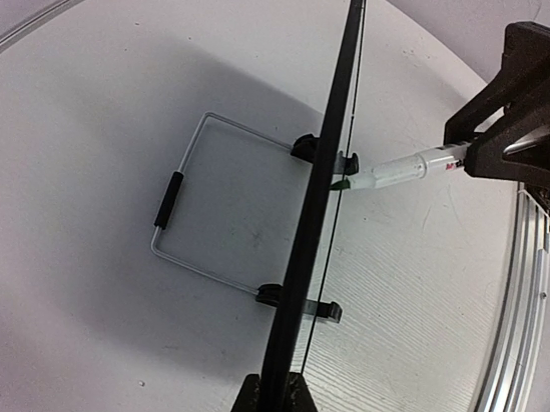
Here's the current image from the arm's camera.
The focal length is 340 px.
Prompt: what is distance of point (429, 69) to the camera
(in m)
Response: 0.538 meters.

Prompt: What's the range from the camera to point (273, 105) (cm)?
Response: 37.8 centimeters.

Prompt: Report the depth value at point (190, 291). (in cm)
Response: 27.0 centimeters.

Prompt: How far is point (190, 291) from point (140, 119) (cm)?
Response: 17.8 centimeters.

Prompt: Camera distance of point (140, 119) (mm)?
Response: 319 millimeters.

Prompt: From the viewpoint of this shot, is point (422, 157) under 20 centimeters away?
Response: Yes.

